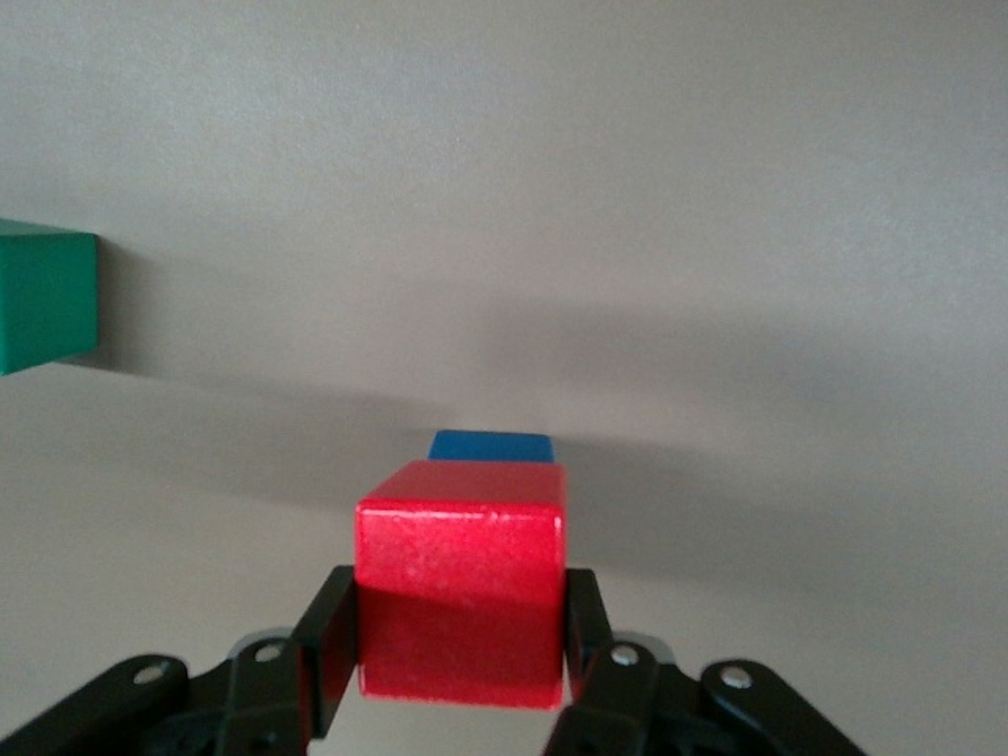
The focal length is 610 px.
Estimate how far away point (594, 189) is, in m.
0.238
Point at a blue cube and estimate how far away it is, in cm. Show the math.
Pixel: (495, 448)
Edge pixels: (432, 445), (552, 447)
Size in the image = √((552 − 432)² + (447 − 445)²) = 120 px
Real size ≈ 4.9 cm
Depth = focal length × real size / size in the image = 610 × 4.9 / 120 = 24.9 cm
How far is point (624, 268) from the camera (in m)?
0.246
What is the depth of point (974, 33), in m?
0.222
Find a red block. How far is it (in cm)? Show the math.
Pixel: (462, 599)
Edge pixels: (356, 580), (564, 586)
Size in the image = √((564 − 356)² + (586 − 580)²) = 208 px
Real size ≈ 5.0 cm
Depth = focal length × real size / size in the image = 610 × 5.0 / 208 = 14.7 cm
